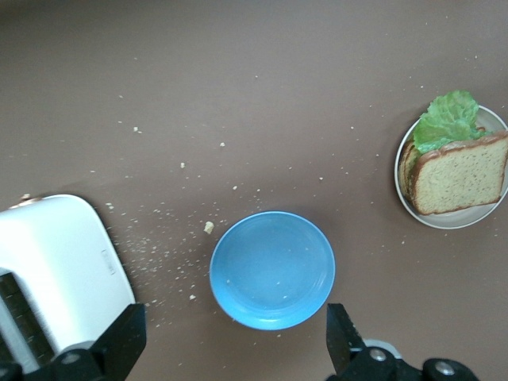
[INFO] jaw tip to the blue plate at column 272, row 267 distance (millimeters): 344
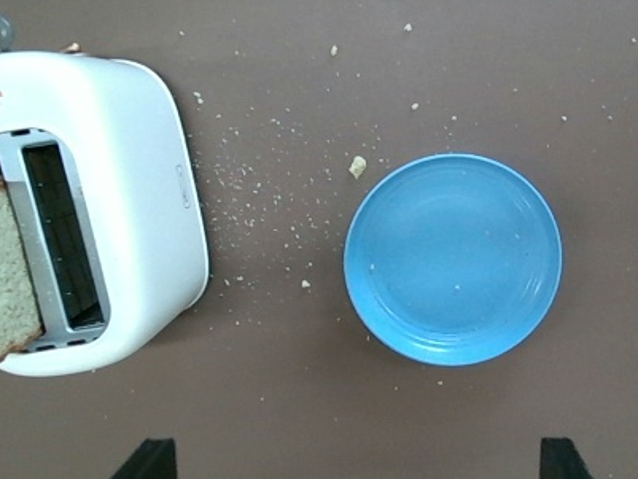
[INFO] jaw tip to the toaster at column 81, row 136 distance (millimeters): 328
